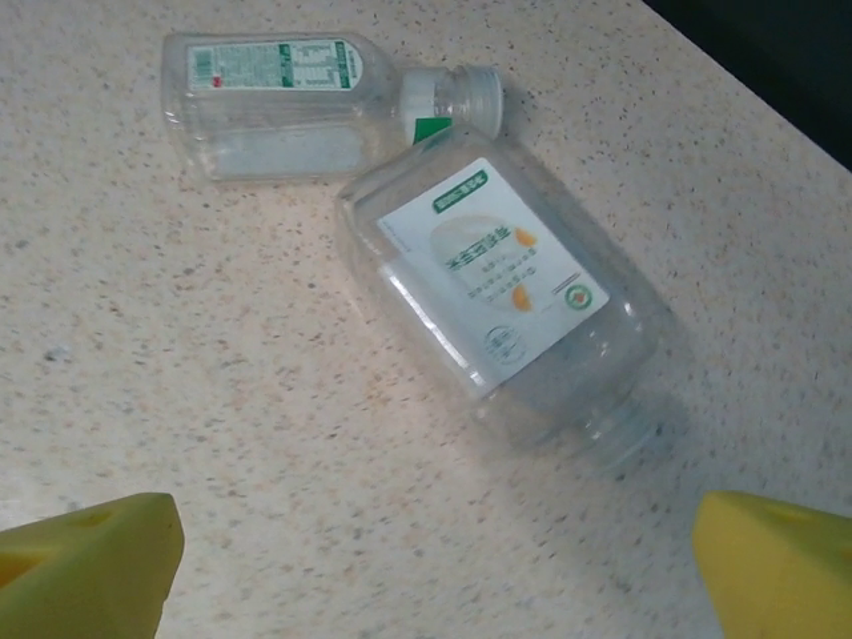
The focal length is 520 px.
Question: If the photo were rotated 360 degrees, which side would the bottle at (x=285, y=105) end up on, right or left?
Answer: left

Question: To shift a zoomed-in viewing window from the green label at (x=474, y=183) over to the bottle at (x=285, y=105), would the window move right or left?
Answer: left

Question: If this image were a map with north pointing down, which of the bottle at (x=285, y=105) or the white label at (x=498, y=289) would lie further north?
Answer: the white label

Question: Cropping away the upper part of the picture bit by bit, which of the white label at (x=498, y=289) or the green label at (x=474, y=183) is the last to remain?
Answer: the white label

